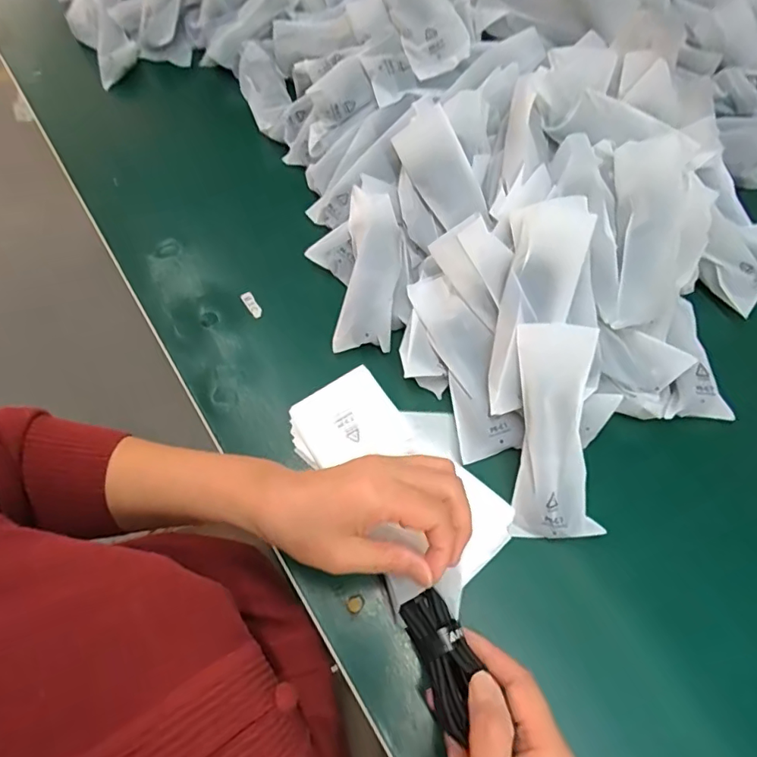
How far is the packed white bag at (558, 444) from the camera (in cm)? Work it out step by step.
Opposite edges: (558, 323), (558, 538)
Physical size ≈ 15.4 cm
Apparent size = 538 − 323 = 215 px
Focal length ≈ 510 px
Depth = focal length × physical size / apparent size = 510 × 15.4 / 215 = 36.5 cm
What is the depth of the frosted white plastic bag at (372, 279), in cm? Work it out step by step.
Opposite edges: (379, 192), (359, 346)
Physical size ≈ 13.5 cm
Apparent size = √((379 − 359)² + (346 − 192)²) = 155 px
Depth = focal length × physical size / apparent size = 510 × 13.5 / 155 = 44.4 cm
